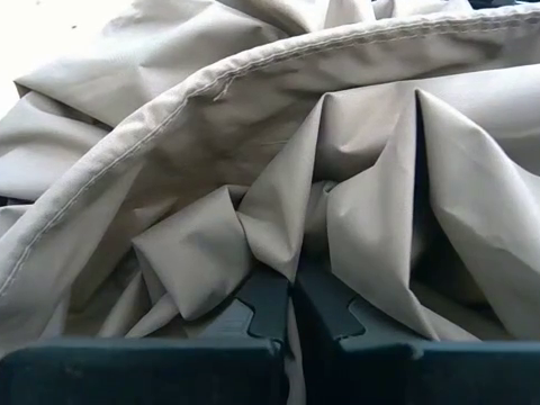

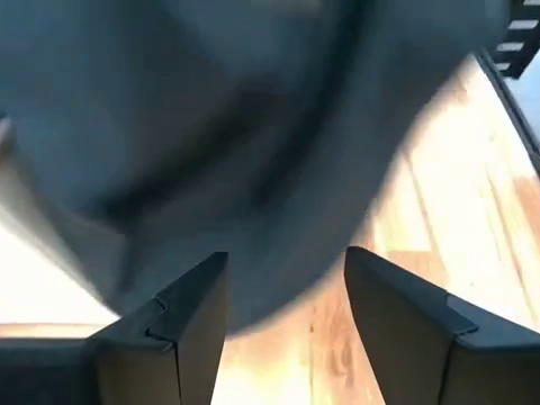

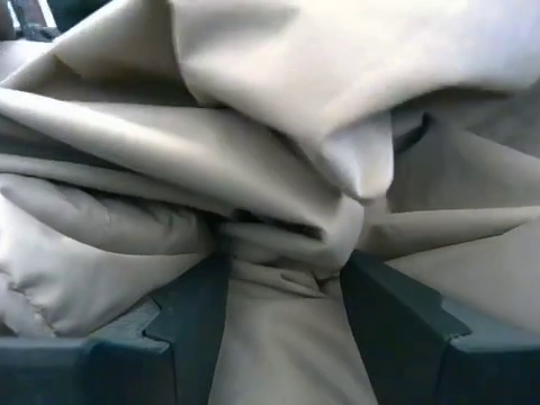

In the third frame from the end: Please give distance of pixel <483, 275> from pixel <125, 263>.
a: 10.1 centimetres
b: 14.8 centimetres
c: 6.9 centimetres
a

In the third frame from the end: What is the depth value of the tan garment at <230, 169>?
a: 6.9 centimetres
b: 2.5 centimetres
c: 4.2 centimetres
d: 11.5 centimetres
d

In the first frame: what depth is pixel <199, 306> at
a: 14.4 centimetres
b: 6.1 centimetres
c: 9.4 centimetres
c

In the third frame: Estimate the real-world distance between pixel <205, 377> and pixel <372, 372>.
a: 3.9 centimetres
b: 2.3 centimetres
a

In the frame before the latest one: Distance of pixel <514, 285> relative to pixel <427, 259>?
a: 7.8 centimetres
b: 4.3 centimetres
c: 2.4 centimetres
a

